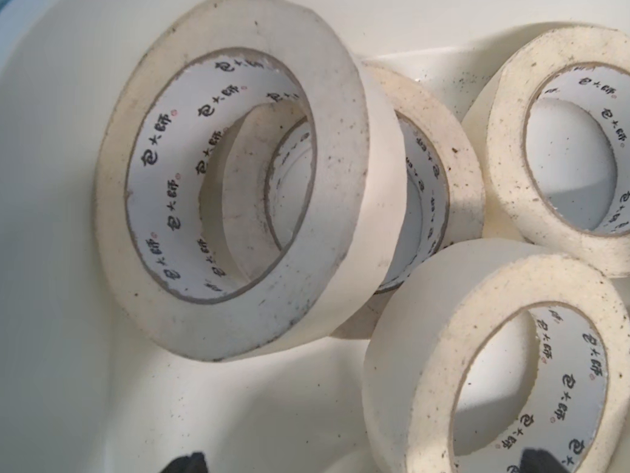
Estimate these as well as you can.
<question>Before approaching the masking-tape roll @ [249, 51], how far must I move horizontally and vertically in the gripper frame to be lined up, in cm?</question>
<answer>The gripper should go 3.8 centimeters left and 7.2 centimeters up.</answer>
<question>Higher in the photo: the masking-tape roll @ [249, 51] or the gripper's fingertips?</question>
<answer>The masking-tape roll @ [249, 51] is higher in the photo.</answer>
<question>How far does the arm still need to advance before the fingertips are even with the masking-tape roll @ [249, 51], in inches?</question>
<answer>Estimated 3.1 inches.</answer>
